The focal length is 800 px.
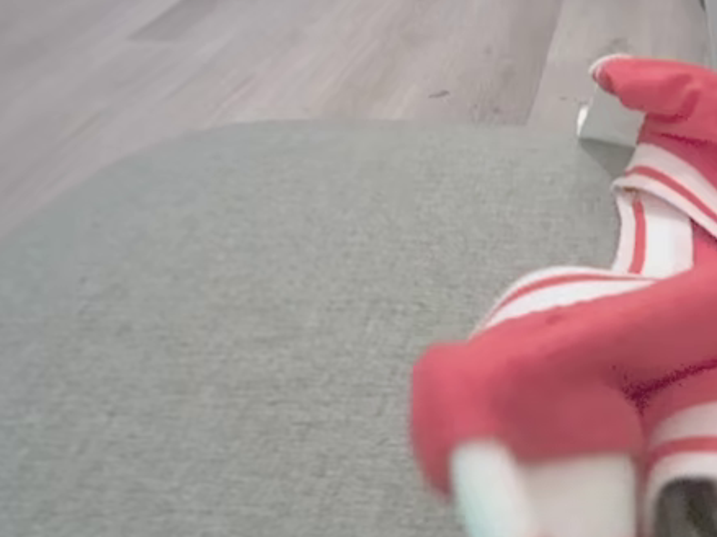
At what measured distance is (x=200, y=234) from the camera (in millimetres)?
299

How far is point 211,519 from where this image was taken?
0.590 feet

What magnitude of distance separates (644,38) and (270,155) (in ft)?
4.20

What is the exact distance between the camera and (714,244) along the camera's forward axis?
22.4 centimetres

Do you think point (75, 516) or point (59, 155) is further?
point (59, 155)

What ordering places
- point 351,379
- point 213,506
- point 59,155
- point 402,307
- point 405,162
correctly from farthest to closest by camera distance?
point 59,155, point 405,162, point 402,307, point 351,379, point 213,506

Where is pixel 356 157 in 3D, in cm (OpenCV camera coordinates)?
(0.1, -4.2, 33.5)

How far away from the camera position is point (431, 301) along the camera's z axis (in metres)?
0.23

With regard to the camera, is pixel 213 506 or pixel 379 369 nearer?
pixel 213 506

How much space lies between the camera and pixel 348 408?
7.89 inches

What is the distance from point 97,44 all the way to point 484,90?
0.69 m

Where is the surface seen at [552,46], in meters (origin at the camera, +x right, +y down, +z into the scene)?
(0.337, -0.393, 1.448)

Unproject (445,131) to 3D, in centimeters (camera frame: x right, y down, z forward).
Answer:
(3.6, -5.6, 34.4)

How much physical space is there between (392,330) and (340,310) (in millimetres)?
20

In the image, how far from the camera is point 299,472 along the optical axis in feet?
0.61

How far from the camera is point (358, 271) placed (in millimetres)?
255

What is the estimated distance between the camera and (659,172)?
24.5 centimetres

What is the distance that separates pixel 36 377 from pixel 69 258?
69mm

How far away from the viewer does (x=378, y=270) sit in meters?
0.25

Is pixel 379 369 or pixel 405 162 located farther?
pixel 405 162

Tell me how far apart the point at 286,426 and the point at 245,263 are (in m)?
0.08

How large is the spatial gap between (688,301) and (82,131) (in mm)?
1299

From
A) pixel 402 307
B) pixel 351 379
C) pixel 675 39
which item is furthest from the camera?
pixel 675 39
